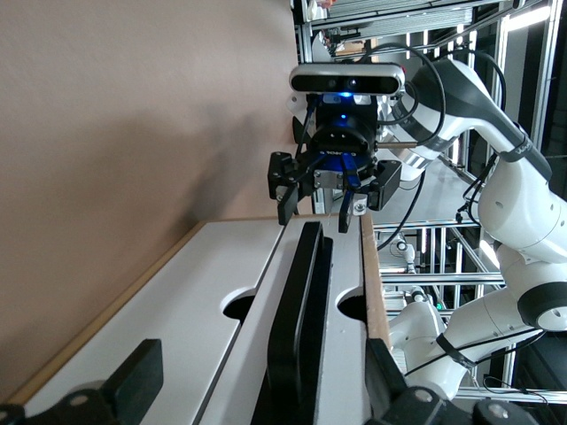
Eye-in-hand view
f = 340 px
How far off is pixel (383, 400) from whoever took this picture?
[A] 23.4 cm
[B] 12.0 cm
[C] 45.6 cm
B
In terms of distance from the camera, by what margin does pixel (156, 55) exceed pixel (270, 358)?
[A] 12.0 cm
[B] 7.1 cm
[C] 20.3 cm
C
From this vantage point, how far off is pixel (129, 229)?
[A] 112.3 cm
[B] 16.0 cm
[C] 58.7 cm
[D] 30.7 cm
D
Along the viewing direction, how far away is pixel (194, 282)?
[A] 29.5 cm
[B] 13.8 cm
A
In this image, is pixel (166, 218) over 24 cm away from the camera?
[A] Yes
[B] No
A
If you stretched a string from pixel (194, 282) straight to pixel (166, 218), how long would it be?
[A] 10.3 cm
[B] 4.9 cm
A
Quick one: depth of pixel (428, 135)?
[A] 50.8 cm
[B] 24.7 cm
[C] 12.0 cm
A
Measure the straight-line distance from pixel (383, 400) to pixel (156, 55).
[A] 64.3 cm
[B] 109.7 cm
[C] 187.1 cm
[D] 37.7 cm
D
